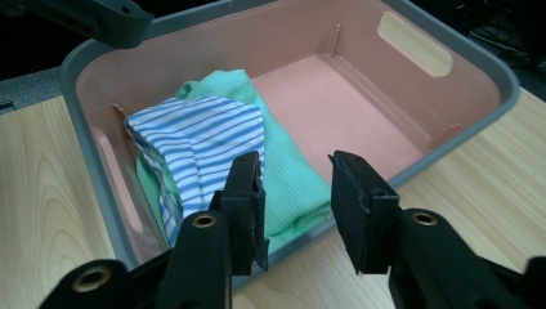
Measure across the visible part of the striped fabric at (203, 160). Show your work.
Actual size: about 8.8 cm
Opposite edges: (157, 177), (263, 138)
Apparent size = sqrt((263 - 157)^2 + (177 - 138)^2) = 113 px
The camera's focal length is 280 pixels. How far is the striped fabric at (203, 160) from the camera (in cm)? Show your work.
Distance from the camera = focal length * actual size / apparent size = 280 * 8.8 / 113 = 21.8 cm
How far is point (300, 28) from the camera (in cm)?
28.9
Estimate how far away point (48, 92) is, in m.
1.274
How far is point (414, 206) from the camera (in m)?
0.235
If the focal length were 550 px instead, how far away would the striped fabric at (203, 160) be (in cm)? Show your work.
Distance from the camera = focal length * actual size / apparent size = 550 * 8.8 / 113 = 42.8 cm
